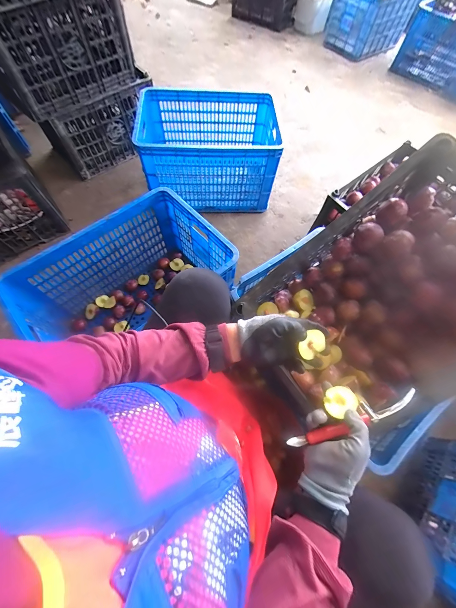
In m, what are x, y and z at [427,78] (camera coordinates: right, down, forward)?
(1.234, -1.394, 1.541)

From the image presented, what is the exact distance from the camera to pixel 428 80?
156.2 centimetres

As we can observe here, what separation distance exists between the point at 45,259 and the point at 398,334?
0.872 metres

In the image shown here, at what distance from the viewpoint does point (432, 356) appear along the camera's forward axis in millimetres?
496

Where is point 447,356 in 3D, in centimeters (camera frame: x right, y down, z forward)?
(41.9, 10.1, 47.7)

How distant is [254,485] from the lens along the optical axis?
0.440 metres

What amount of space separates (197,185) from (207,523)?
1084 mm

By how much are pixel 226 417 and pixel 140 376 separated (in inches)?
10.09

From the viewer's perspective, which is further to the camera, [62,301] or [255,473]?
[62,301]

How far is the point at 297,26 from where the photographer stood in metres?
1.256

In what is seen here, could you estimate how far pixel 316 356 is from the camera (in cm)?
41.8

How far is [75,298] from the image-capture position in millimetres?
831

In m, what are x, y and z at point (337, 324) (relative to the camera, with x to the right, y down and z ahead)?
(0.263, 0.050, 0.600)

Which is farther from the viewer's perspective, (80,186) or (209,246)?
(80,186)

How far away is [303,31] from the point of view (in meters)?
1.295

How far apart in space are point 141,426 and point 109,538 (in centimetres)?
9.3

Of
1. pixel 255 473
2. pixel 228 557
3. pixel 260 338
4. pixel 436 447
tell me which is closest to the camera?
pixel 228 557

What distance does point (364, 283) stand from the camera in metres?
0.552

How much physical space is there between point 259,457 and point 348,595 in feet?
0.819

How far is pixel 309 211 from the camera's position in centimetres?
114.4

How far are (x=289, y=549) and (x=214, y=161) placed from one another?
44.31 inches

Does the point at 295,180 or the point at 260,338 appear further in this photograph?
the point at 295,180

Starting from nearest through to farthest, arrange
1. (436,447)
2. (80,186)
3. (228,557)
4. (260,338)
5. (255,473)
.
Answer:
(228,557) < (260,338) < (255,473) < (436,447) < (80,186)
